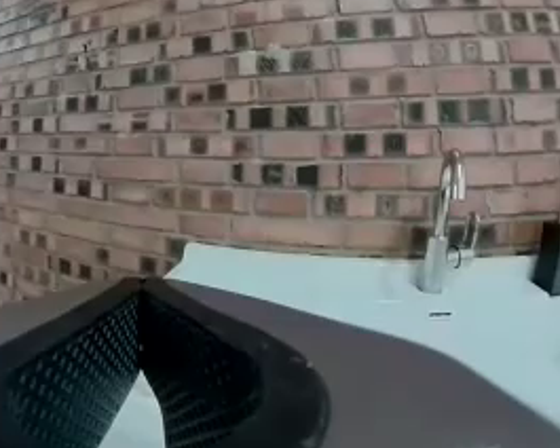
Input: Let me know the depth of point (155, 134). Answer in m. Answer in JSON.
Output: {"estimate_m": 0.698}
Input: How far is point (265, 89) from me, looking through this camera, in m? Answer in JSON.
Output: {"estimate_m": 0.662}
Input: What distance separates point (343, 102) from the camera, in m? Answer in JSON.
Output: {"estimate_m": 0.660}
Input: camera to point (260, 210) distance pls
Answer in m. Answer in JSON.
Output: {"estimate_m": 0.718}
Input: What is the true 3D distance from point (343, 102) to point (231, 191), in m? Answer in JSON.
Output: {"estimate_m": 0.304}
Input: So how far away from us is point (421, 157) in this picture, in m? Answer in JSON.
Output: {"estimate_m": 0.674}
Input: Tell me if point (159, 41) is beyond 1.5 metres from the camera. Answer in JSON.
Output: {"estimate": false}
